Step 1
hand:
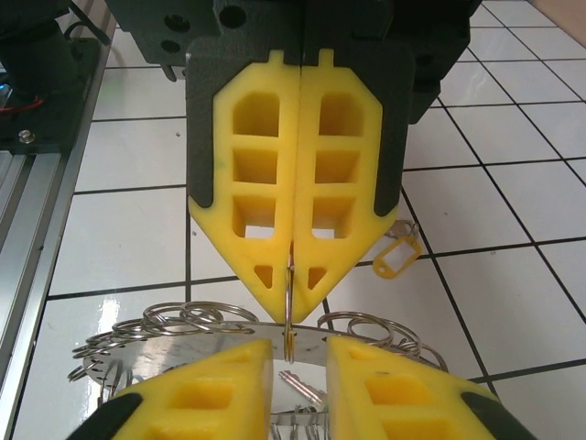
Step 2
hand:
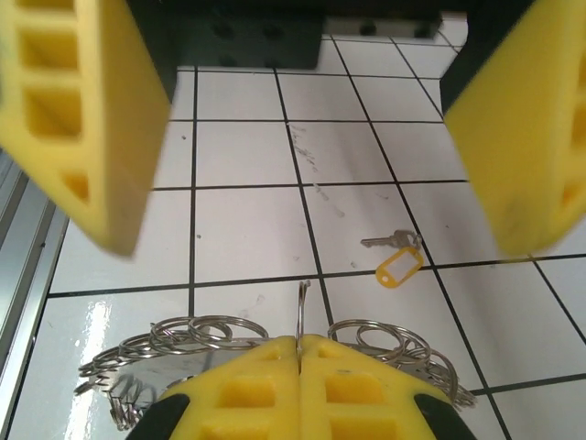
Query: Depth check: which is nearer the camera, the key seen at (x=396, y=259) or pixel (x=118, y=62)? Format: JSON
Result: {"answer": "pixel (x=118, y=62)"}
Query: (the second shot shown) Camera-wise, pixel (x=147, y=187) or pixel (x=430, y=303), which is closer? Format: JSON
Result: {"answer": "pixel (x=147, y=187)"}
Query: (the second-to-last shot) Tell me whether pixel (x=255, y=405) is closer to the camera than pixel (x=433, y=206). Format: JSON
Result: {"answer": true}
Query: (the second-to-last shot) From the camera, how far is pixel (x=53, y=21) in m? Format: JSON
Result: {"answer_m": 0.342}
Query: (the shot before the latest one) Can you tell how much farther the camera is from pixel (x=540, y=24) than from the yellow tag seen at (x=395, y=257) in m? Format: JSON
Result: {"answer_m": 0.300}
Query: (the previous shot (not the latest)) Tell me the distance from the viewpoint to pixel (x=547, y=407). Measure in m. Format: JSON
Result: {"answer_m": 0.238}
